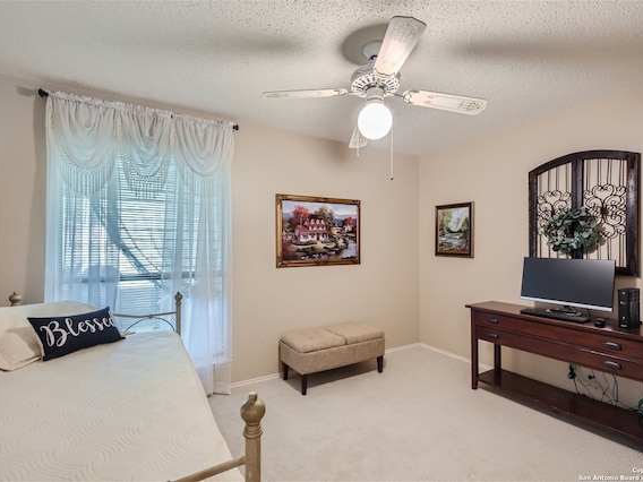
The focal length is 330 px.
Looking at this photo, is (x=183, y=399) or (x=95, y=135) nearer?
(x=183, y=399)

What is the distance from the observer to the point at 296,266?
11.6 feet

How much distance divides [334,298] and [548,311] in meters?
2.03

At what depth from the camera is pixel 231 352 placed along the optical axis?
10.2 feet

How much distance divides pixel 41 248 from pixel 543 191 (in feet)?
14.0

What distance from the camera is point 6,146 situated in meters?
2.37

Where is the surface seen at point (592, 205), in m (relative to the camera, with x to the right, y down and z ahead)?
(2.27, -0.30, 2.78)

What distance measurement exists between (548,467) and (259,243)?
2.76 meters

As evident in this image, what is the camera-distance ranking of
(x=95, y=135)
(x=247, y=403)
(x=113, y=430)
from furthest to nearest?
1. (x=95, y=135)
2. (x=113, y=430)
3. (x=247, y=403)

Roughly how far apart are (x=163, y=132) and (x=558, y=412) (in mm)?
3863

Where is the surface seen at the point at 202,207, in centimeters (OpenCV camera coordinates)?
(-106, -30, 295)

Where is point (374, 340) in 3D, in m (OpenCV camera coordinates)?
(0.55, 1.03, 3.45)

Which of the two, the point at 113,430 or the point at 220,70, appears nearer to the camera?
the point at 113,430

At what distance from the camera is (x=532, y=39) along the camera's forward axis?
75.4 inches

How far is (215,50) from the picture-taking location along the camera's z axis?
2.02 meters

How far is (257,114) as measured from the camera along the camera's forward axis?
3.04 meters

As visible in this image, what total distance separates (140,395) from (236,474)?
2.30ft

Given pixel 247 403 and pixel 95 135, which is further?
pixel 95 135

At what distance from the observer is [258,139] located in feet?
10.9

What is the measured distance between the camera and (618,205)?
8.63 ft

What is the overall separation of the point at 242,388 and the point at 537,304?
2.96 metres

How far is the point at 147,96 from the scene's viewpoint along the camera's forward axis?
8.82 ft

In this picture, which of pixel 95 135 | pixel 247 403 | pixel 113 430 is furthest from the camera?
pixel 95 135
